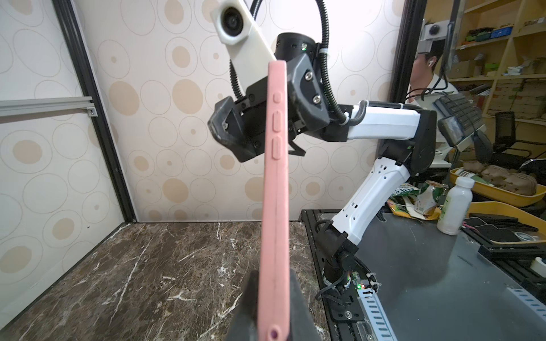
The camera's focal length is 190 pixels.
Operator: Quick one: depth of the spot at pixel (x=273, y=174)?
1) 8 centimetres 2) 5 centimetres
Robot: 1
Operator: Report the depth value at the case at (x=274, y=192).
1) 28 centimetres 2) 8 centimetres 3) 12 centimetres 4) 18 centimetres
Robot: 2
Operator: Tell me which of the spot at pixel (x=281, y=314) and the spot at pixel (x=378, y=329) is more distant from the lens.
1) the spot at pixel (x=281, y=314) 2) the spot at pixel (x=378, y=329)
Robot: 2
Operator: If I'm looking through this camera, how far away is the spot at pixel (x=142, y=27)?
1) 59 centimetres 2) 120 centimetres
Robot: 1
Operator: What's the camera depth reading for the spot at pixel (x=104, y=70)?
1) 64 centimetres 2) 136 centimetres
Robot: 1
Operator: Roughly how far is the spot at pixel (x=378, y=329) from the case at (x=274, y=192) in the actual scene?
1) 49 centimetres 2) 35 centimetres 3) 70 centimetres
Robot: 1
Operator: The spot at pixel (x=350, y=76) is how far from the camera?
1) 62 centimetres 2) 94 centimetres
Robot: 1
